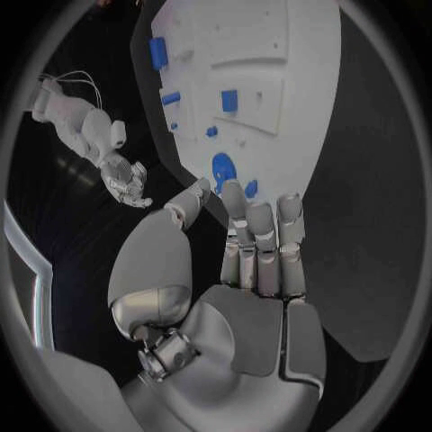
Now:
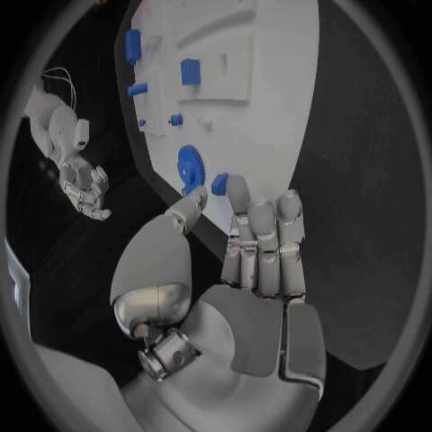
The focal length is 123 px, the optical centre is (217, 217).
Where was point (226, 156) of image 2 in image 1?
[256, 168]
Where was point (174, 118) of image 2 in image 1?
[209, 129]
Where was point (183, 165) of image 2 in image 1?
[217, 169]
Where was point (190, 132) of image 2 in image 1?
[225, 144]
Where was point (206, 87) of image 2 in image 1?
[242, 114]
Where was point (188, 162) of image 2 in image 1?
[223, 167]
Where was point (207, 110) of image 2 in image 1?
[241, 130]
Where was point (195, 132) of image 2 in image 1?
[230, 145]
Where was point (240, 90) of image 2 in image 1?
[271, 125]
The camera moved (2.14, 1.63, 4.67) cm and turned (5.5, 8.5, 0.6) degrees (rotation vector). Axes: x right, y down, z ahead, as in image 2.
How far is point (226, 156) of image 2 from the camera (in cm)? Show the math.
Match in image 1: (256, 168)
Lens distortion: too large to triangulate
Estimated depth ≈ 14.0 cm
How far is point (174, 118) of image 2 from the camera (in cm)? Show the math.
Match in image 1: (209, 129)
Lens distortion: too large to triangulate
Estimated depth ≈ 14.8 cm
